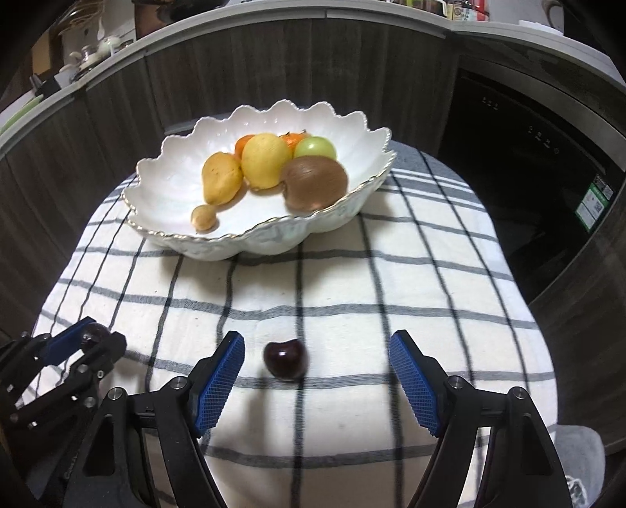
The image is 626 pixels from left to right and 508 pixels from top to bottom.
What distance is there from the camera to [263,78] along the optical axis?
54.5 cm

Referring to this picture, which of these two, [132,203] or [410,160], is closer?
[132,203]

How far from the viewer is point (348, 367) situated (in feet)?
0.490

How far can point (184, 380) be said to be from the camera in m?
0.074

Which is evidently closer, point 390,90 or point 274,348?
point 274,348

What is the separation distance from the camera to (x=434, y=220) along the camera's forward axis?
0.777 feet

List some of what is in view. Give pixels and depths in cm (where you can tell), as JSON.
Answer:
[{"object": "dark red cherry", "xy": [285, 358], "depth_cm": 13.3}, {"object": "black appliance", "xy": [520, 164]}]

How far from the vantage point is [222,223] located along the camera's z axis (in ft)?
0.731

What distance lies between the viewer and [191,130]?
0.661m

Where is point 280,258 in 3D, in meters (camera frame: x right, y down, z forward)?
(-0.031, -0.009, 0.206)

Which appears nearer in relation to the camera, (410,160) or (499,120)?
(410,160)

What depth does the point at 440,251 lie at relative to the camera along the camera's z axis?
21.0 cm

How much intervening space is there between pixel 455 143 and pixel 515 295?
0.611 metres

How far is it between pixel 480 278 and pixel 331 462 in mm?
197

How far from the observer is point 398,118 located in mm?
641

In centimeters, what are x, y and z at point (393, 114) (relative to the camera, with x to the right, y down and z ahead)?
(24.5, -49.5, 63.1)

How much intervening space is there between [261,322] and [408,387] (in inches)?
4.44
